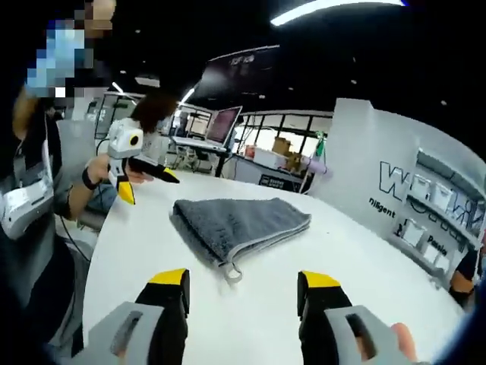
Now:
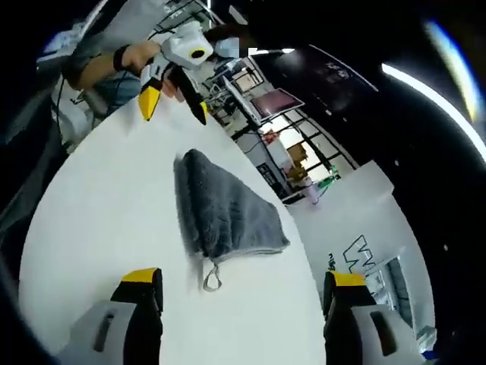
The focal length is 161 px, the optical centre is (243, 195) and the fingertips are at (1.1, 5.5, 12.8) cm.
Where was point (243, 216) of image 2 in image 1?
[240, 219]
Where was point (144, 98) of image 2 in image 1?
[122, 192]
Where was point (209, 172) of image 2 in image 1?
[196, 208]
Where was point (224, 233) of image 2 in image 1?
[225, 237]
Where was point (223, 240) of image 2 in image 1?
[225, 242]
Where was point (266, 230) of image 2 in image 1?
[278, 219]
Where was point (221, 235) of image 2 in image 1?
[222, 240]
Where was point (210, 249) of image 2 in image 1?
[219, 253]
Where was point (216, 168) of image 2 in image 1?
[200, 202]
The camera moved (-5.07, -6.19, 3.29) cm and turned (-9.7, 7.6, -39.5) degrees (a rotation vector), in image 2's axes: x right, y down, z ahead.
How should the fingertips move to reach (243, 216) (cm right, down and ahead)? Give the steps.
Match in image 1: (240, 219)
Lens distortion: small
Corrected for the turn = (240, 219) rotated by (9.7, -7.6, 39.5) degrees = (214, 179)
Disparity in y = 179 - 216 = -37 px
Pixels from centre = 179 - 195 = -16 px
Depth = (focal length * move down - pixels from centre * move ahead) / disparity = (161 * (-6.19) - (-16) * 3.29) / (-37) = (-996.59 - (-52.64)) / (-37) = -943.95 / (-37) = 25.5 cm
Right of the camera = (x - centre x) * depth / focal length = (243 - 243) * 25.5 / 161 = 0.0 cm
Down from the camera = (y - centre y) * depth / focal length = (216 - 195) * 25.5 / 161 = 3.3 cm
Offset = (right, down, depth) - fingertips = (0.0, 3.3, 25.5) - (1.1, 5.5, 12.8) = (-1.1, -2.2, 12.7) cm
Is that point where the fingertips would close? no
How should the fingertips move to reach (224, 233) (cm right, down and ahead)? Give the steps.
Match in image 1: (225, 237)
Lens distortion: small
Corrected for the turn = (225, 237) rotated by (9.7, -7.6, 39.5) degrees = (191, 184)
Disparity in y = 184 - 233 = -49 px
Pixels from centre = 184 - 195 = -11 px
Depth = (focal length * move down - pixels from centre * move ahead) / disparity = (161 * (-6.19) - (-11) * 3.29) / (-49) = (-996.59 - (-36.19)) / (-49) = -960.4 / (-49) = 19.6 cm
Right of the camera: about -2.5 cm
Down from the camera: about 4.7 cm
Offset = (right, down, depth) - fingertips = (-2.5, 4.7, 19.6) - (1.1, 5.5, 12.8) = (-3.6, -0.8, 6.8) cm
Is that point where the fingertips would close? no
